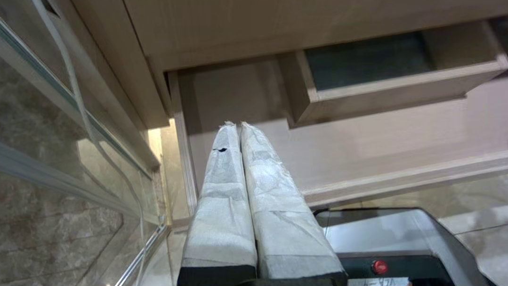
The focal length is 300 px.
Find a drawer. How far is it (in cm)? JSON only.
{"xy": [329, 75], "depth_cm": 68.2}
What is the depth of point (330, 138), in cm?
64.6
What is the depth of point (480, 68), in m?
0.587
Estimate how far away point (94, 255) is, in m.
0.712
